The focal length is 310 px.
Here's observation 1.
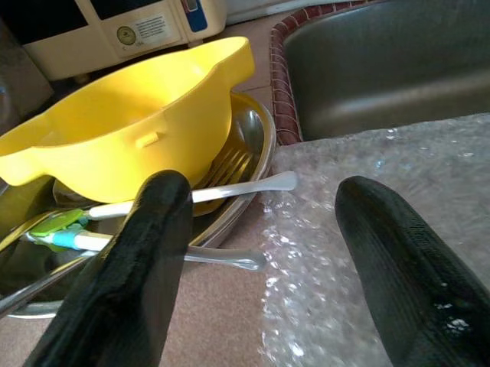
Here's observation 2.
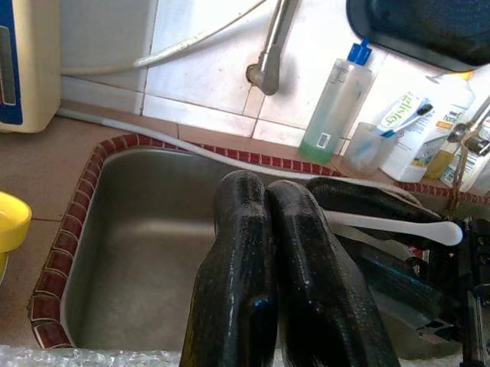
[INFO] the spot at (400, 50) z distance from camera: 0.520m
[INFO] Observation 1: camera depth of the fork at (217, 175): 0.164m
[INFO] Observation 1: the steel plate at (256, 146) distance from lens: 0.162m
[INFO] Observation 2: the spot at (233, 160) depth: 0.470m
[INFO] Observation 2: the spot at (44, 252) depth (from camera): 0.228m
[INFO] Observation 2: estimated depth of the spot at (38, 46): 0.283m
